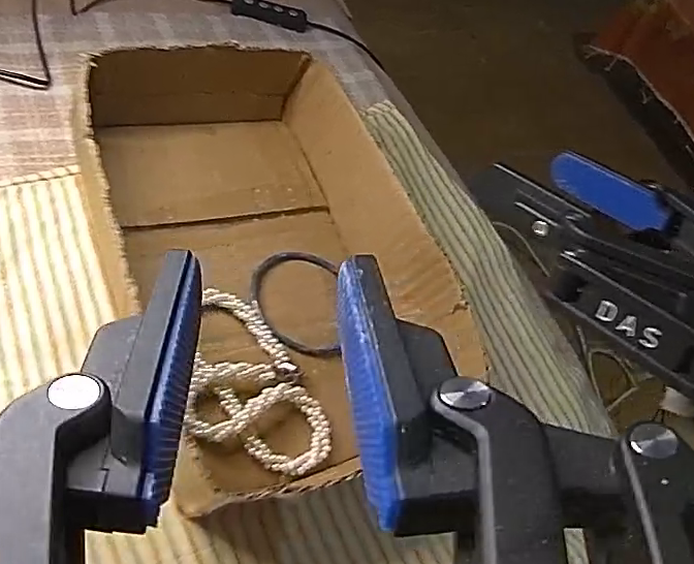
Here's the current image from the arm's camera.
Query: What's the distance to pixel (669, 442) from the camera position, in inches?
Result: 3.0 inches
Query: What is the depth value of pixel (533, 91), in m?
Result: 1.374 meters
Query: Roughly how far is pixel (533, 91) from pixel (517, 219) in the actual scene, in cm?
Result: 126.7 centimeters
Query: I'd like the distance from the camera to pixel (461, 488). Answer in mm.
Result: 77 millimeters
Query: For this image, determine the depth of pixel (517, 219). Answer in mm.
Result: 229 millimeters
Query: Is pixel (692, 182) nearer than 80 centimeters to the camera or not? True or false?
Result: false
